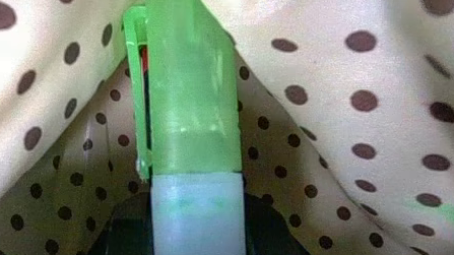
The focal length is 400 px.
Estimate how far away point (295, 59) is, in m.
0.073
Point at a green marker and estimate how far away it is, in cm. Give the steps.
Position in the image: (186, 114)
Edge pixels: (151, 199), (241, 190)
Span in pixels = √((241 − 151)² + (199 − 190)²) = 90 px
Actual span ≈ 1.6 cm
Depth = focal length × actual span / span in pixels = 400 × 1.6 / 90 = 7.1 cm
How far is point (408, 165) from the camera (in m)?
0.074
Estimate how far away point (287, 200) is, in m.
0.109
